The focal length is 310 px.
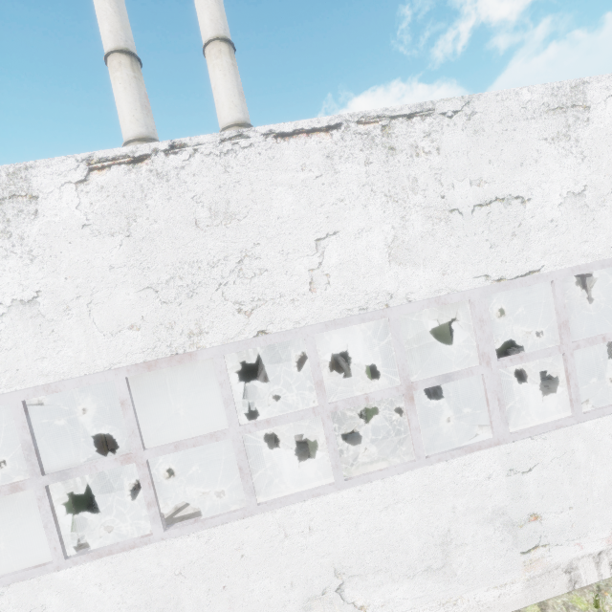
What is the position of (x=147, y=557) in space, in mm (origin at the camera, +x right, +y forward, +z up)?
(-2178, 4211, -3454)

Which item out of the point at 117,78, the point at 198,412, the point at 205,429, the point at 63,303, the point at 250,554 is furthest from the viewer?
the point at 117,78

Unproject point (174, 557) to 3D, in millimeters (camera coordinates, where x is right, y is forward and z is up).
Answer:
(-1828, 4254, -3503)

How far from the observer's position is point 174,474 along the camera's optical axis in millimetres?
11031

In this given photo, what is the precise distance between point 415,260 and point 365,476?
3293 millimetres

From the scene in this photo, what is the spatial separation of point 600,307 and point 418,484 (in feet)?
39.8

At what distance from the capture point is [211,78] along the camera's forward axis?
2269 centimetres

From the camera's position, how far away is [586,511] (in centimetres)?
498

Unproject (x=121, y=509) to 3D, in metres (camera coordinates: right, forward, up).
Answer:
(-5.79, 9.62, -6.39)

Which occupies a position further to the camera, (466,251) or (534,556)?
(534,556)

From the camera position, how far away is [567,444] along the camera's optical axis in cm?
489

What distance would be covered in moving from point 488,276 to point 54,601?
7547mm

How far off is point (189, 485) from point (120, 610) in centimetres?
636

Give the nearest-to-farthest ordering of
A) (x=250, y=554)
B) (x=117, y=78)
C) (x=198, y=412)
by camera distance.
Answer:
(x=250, y=554) < (x=198, y=412) < (x=117, y=78)

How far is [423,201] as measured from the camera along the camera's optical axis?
14.7 feet

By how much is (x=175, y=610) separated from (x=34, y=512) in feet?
29.3

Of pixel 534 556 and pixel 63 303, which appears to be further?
pixel 534 556

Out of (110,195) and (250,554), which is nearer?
(110,195)

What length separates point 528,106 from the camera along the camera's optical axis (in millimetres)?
4602

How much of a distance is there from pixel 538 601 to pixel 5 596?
25.7 feet

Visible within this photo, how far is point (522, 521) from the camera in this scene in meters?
4.86

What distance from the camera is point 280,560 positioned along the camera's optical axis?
14.5ft

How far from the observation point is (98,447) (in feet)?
33.7
